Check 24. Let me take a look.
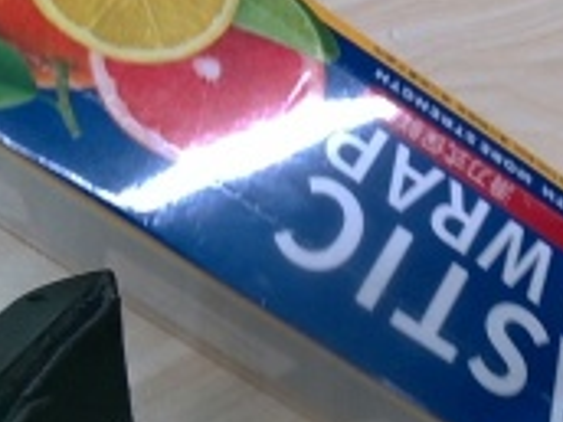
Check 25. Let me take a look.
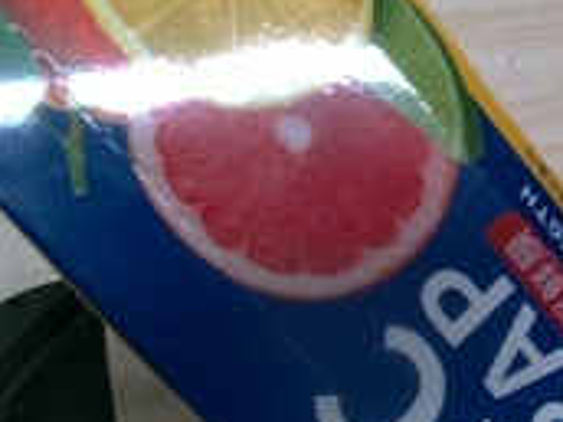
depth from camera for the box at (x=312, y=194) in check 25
78 millimetres
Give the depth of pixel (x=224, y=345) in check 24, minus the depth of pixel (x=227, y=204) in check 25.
61 millimetres
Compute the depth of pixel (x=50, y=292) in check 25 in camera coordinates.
87 millimetres
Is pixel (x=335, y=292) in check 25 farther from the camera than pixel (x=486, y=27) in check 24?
no
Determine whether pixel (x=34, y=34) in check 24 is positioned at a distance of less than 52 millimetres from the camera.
no
